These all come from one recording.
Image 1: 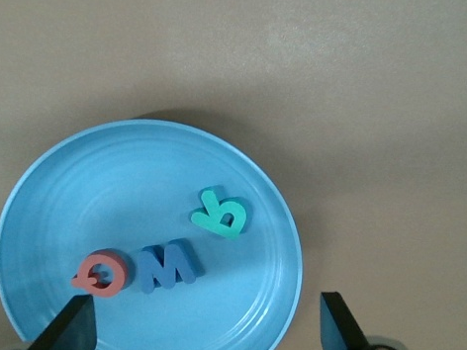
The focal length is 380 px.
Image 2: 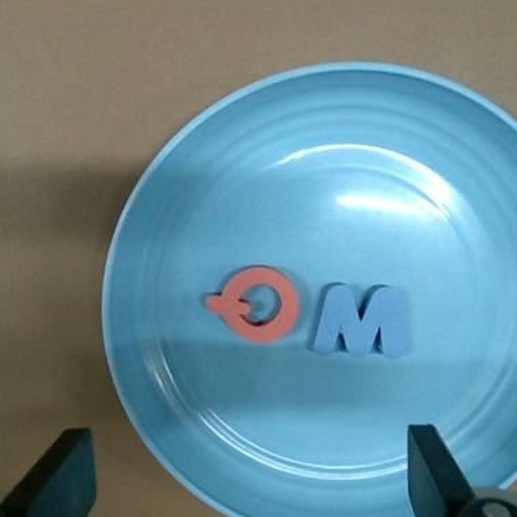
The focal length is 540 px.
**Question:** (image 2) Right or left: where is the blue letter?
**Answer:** Right

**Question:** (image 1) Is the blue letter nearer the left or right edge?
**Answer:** Left

